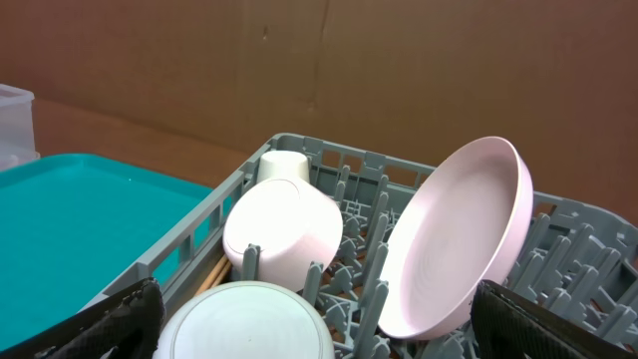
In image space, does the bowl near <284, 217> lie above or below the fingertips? above
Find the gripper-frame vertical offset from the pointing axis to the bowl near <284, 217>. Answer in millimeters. down 81
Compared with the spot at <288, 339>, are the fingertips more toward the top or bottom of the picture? top
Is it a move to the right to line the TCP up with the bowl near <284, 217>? no
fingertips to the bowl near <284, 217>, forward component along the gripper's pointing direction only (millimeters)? 176
